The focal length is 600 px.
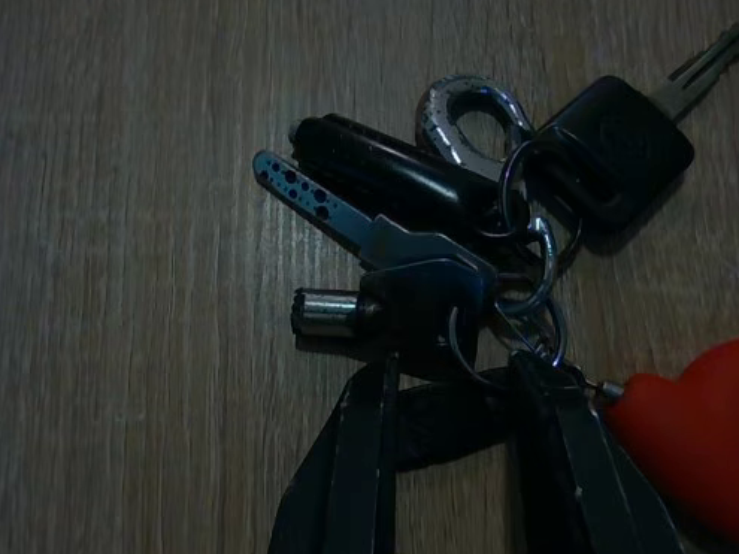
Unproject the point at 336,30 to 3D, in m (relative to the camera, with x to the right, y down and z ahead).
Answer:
(-0.007, -0.056, 0.140)

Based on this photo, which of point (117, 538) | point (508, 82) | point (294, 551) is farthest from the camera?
point (508, 82)

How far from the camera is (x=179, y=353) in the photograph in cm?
11.6

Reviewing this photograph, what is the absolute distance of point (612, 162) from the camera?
122 mm

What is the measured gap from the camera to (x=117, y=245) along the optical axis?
4.82 inches

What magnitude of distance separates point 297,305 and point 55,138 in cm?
6.3

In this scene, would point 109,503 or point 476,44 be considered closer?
point 109,503

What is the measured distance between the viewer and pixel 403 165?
0.395ft

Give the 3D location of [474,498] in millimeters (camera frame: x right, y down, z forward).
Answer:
(19, 41, 109)

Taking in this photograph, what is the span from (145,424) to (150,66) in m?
0.08

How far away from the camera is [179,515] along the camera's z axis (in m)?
0.11

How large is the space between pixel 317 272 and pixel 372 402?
3.6 cm

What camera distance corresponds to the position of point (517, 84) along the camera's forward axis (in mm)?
137

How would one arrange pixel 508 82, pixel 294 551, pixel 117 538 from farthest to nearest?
pixel 508 82 > pixel 117 538 > pixel 294 551

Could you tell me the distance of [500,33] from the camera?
14.1 cm

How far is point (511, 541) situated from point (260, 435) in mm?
50

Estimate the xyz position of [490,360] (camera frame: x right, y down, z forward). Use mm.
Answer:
(24, 17, 118)

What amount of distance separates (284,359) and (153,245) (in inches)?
1.38

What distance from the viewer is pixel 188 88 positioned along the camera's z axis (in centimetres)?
13.4

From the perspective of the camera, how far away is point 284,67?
5.38 inches

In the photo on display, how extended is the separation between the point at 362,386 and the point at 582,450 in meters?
0.04

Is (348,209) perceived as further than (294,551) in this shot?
Yes

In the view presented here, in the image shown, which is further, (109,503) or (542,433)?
(109,503)
